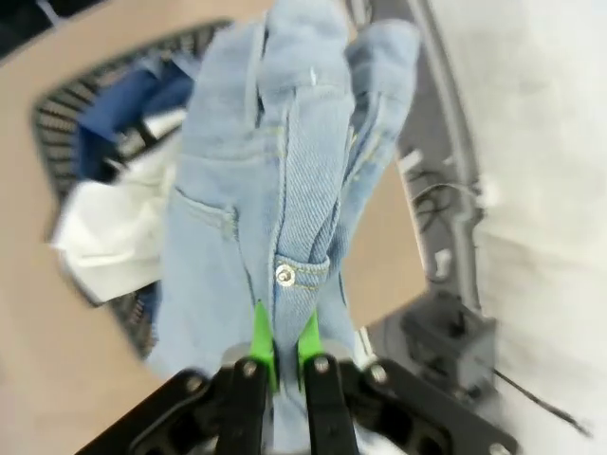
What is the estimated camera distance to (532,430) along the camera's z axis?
1646 mm

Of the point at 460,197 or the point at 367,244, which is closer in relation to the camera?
the point at 367,244

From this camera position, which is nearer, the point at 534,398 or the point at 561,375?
the point at 561,375

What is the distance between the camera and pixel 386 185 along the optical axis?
1.653 feet

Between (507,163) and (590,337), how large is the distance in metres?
0.922

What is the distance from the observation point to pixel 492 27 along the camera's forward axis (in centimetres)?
108.9

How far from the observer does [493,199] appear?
61.01 inches

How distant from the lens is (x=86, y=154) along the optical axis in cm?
27.1

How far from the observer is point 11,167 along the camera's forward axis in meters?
0.331

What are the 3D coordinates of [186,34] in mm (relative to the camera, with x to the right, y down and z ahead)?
(-108, -186, 270)

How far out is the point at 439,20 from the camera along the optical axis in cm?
133.6

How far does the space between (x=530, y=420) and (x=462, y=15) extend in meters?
2.345

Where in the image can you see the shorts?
(285,181)

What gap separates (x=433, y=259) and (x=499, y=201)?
0.457 metres

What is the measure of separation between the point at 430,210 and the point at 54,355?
161.3 cm

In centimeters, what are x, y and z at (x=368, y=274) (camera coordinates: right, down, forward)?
(10.2, 6.1, 52.9)

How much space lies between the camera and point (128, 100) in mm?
263

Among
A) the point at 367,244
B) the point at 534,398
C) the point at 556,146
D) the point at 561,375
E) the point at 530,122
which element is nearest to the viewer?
the point at 367,244
